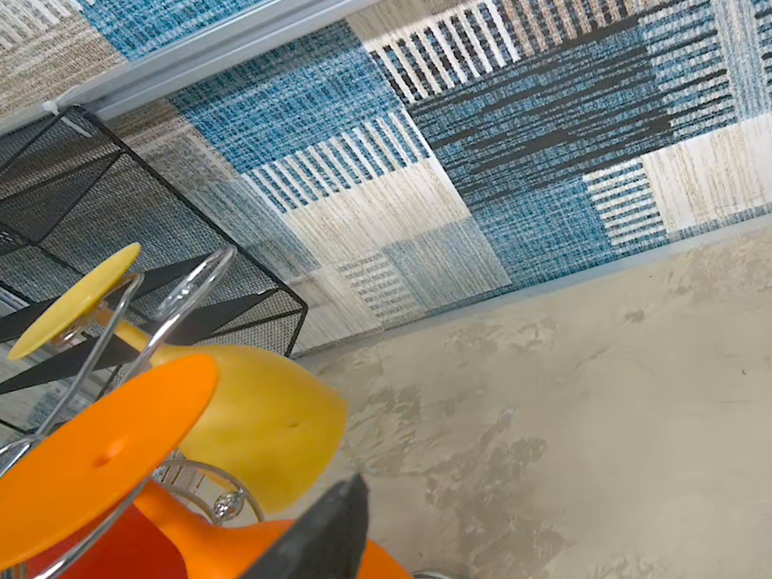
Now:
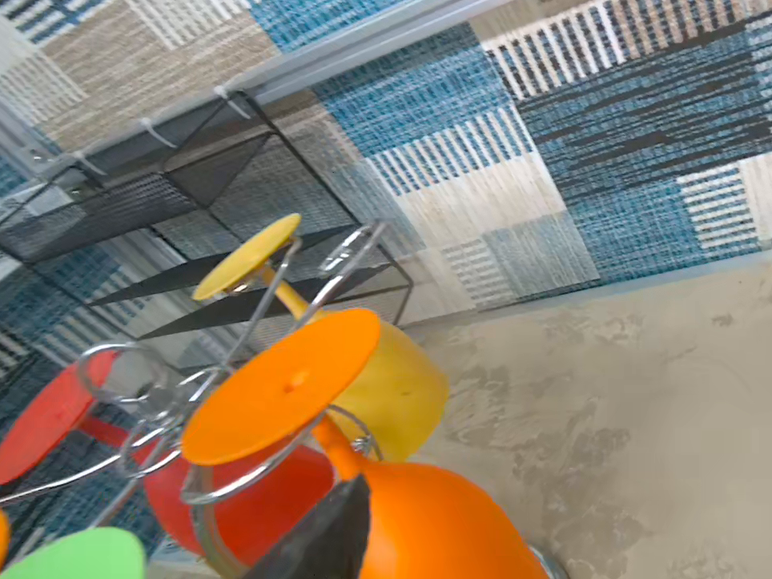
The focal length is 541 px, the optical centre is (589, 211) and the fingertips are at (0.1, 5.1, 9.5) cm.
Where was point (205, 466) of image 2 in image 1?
out of view
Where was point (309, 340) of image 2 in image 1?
[130, 399]
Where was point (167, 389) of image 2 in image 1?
out of view
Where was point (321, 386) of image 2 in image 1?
[143, 452]
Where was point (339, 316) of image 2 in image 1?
[173, 364]
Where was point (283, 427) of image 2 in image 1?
[91, 509]
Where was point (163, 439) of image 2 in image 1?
out of view
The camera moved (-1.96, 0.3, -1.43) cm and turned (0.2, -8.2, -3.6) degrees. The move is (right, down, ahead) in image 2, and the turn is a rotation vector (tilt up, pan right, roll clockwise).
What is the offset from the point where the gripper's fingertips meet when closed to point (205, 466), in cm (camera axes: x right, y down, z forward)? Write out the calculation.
Same point in image 1: out of view, so can't triangulate
Depth: about 18.8 cm
Right of the camera: about -13.4 cm
Down from the camera: about 8.3 cm
Offset = (right, down, depth) - fingertips = (-13.4, 8.3, 18.8) - (0.1, 5.1, 9.5) = (-13.5, 3.2, 9.3) cm
Is that point where the fingertips would close? no
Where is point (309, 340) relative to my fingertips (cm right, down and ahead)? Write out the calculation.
Same point in image 1: (130, 399)
Lens distortion: small
Without the rotation = (130, 399) rotated by (-0.2, 8.2, 3.6) degrees = (240, 358)
Shift in x = 240 - 309 = -69 px
Pixels from centre = 240 - 589 = -349 px
Depth = (focal length * move right - pixels from centre * move ahead) / shift = (541 * (-1.96) - (-349) * (-1.43)) / (-69) = (-1060.36 - 499.07) / (-69) = -1559.43 / (-69) = 22.6 cm
Right of the camera: about -11.7 cm
Down from the camera: about 5.0 cm
Offset = (right, down, depth) - fingertips = (-11.7, 5.0, 22.6) - (0.1, 5.1, 9.5) = (-11.8, -0.1, 13.1) cm
Is that point where the fingertips would close? no
